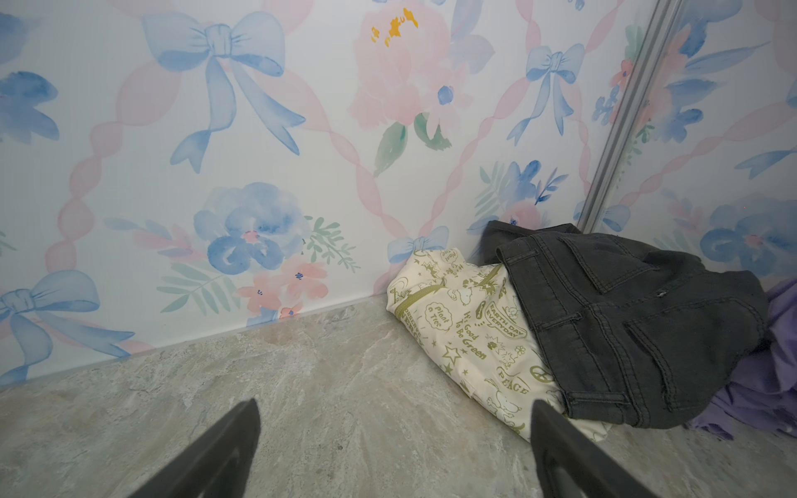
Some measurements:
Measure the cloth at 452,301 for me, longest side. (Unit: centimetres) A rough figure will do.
The span of the cloth at 452,301 along its longest direction is 30 centimetres.
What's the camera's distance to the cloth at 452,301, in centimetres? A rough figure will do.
From the viewpoint of this photo, the cloth at 452,301 is 43 centimetres away.
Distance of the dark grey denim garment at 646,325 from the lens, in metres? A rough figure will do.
Looking through the camera, the dark grey denim garment at 646,325 is about 0.36 metres away.
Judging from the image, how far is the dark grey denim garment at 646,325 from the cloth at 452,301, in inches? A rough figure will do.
Measured in 3D, the distance from the dark grey denim garment at 646,325 to the cloth at 452,301 is 10 inches.
